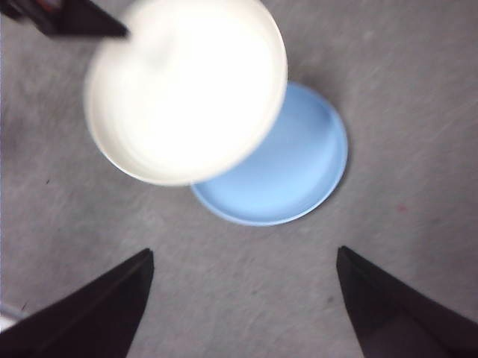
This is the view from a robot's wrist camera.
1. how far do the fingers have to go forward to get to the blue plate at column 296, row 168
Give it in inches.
11.7
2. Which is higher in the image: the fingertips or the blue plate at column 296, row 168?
the blue plate at column 296, row 168
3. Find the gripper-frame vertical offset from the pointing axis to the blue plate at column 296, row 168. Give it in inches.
2.8 down
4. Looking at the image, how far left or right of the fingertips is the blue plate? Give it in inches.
2.5 right
